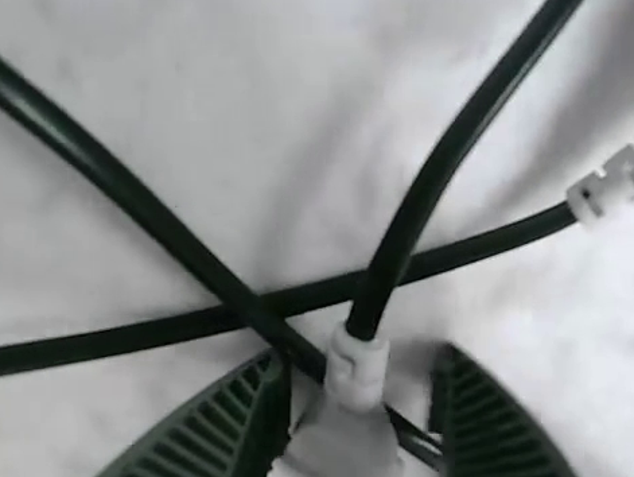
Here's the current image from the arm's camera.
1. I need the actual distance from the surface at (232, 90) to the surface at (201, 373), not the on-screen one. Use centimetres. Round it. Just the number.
6
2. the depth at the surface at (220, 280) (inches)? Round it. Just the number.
4
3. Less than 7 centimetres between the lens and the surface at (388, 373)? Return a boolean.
False
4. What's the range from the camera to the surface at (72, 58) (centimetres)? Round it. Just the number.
9
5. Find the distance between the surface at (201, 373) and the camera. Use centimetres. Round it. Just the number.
12
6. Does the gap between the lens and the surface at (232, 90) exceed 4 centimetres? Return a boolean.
True
